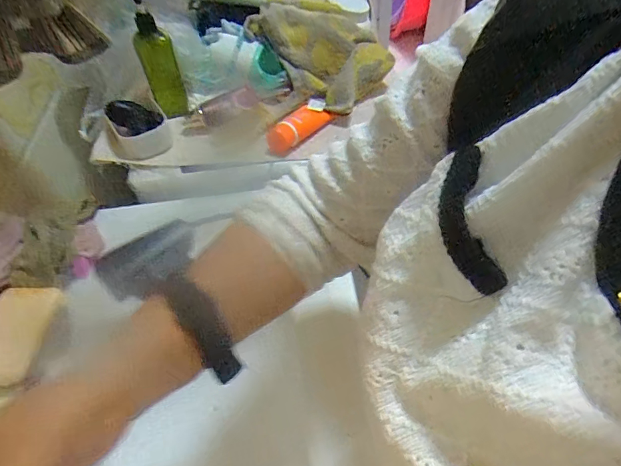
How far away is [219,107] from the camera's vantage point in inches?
26.21

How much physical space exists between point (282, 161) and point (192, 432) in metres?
0.39

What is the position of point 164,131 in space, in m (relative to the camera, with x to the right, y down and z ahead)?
(-0.218, -0.152, 0.616)

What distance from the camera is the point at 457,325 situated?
187mm

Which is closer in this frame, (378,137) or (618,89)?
(618,89)

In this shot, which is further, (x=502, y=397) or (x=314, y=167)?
(x=314, y=167)

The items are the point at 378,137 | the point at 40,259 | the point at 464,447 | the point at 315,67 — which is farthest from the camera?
the point at 315,67

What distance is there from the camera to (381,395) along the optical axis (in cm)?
20.3

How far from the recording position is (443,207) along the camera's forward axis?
7.18 inches

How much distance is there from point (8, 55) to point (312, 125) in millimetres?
403

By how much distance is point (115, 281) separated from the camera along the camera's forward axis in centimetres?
28.6

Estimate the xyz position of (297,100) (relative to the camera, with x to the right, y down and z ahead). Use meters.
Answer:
(-0.021, -0.221, 0.684)

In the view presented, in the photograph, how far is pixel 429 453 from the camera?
0.589 ft

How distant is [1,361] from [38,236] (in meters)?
0.15

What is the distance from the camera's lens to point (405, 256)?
20.2 cm

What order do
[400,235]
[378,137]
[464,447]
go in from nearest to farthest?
[464,447], [400,235], [378,137]

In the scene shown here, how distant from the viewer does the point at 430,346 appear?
0.20 metres

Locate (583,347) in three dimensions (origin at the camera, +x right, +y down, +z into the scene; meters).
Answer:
(0.101, 0.042, 0.148)

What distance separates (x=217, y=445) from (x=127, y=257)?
0.32 m

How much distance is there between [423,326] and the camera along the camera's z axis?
0.20 metres

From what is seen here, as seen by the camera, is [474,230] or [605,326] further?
[474,230]

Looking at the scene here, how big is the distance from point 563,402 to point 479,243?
2.68 inches
